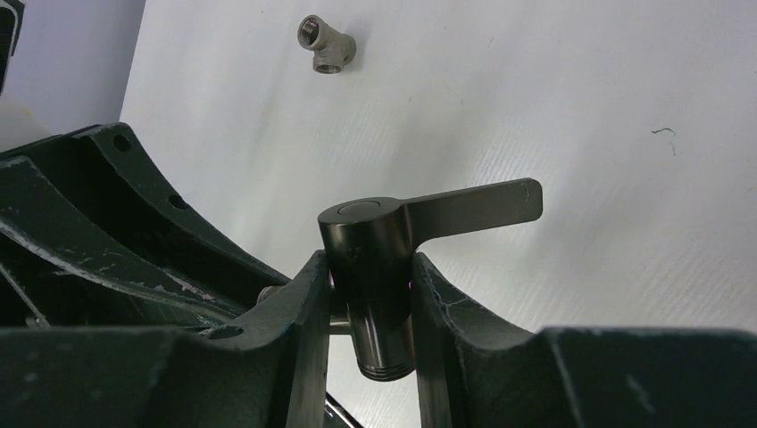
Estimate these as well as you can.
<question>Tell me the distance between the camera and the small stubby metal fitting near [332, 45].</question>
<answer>30.5 centimeters</answer>
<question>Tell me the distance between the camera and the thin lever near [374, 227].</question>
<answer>12.5 centimeters</answer>
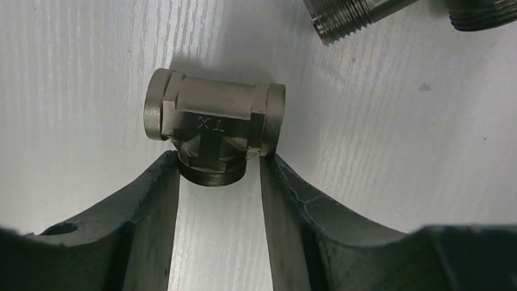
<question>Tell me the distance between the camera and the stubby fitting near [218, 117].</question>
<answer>12.2 centimeters</answer>
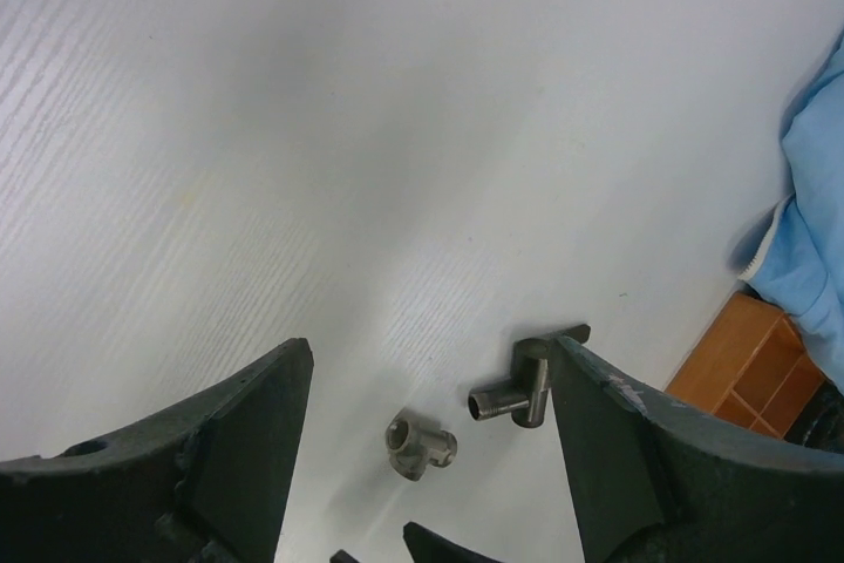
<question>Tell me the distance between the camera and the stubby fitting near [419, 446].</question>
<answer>33.9 centimeters</answer>
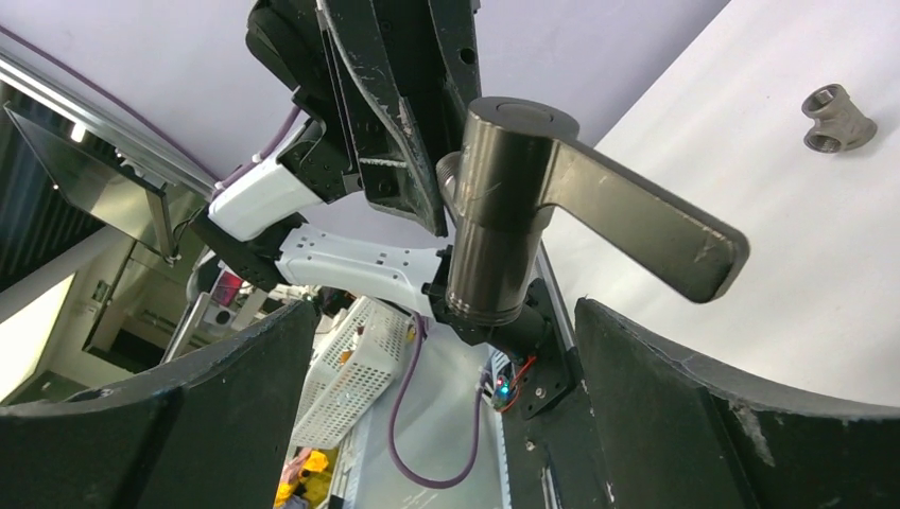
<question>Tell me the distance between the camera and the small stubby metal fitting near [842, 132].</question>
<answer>32.3 centimeters</answer>
